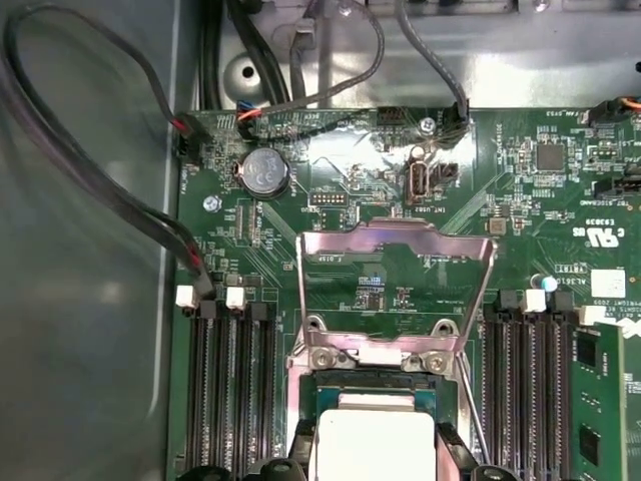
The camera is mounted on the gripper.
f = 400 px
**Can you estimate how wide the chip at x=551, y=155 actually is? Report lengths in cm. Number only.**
1.1

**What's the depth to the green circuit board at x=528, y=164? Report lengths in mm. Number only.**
169

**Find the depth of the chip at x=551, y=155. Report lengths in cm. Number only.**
16.9

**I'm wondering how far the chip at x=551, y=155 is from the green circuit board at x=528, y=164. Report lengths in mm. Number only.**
10

